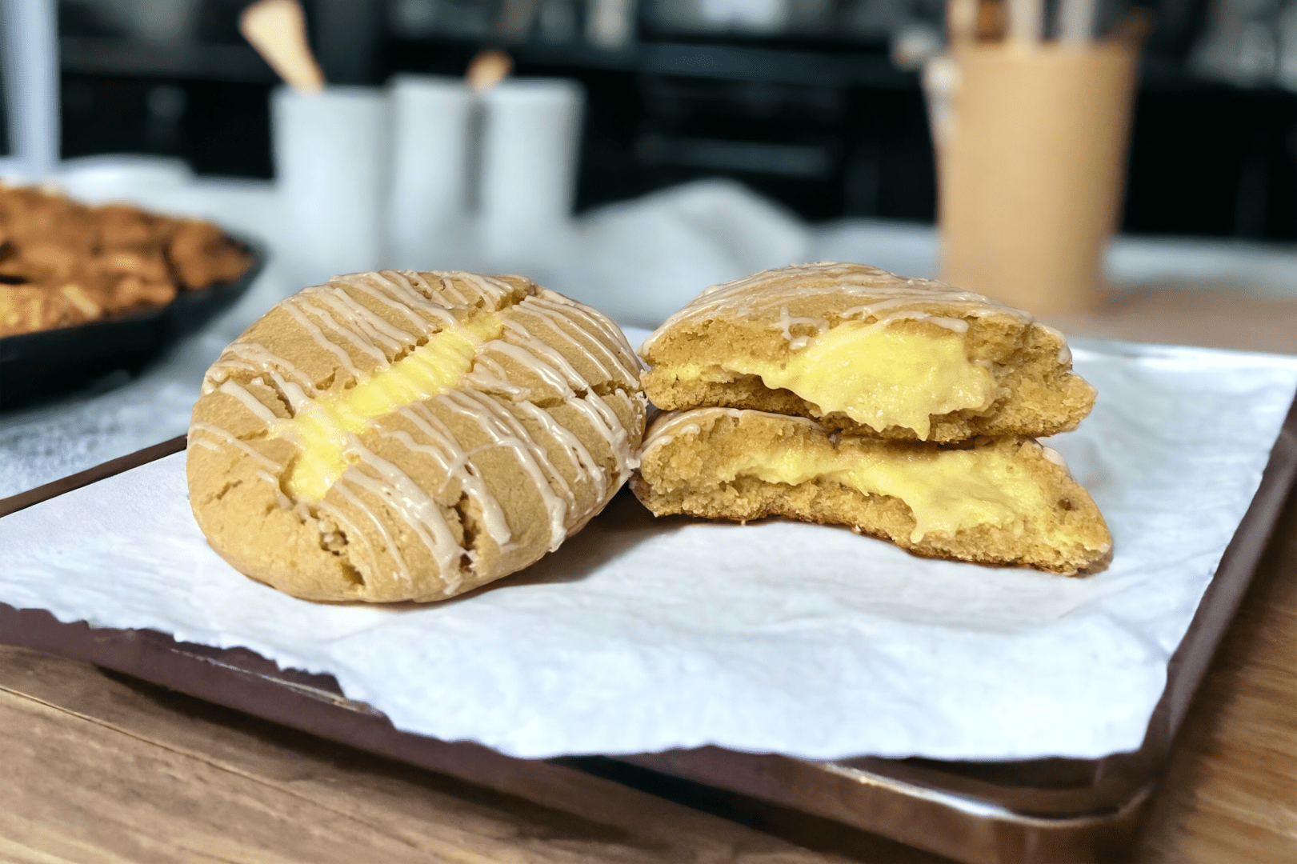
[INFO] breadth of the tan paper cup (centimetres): 7
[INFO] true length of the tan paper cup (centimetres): 10
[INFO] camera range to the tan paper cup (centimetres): 64
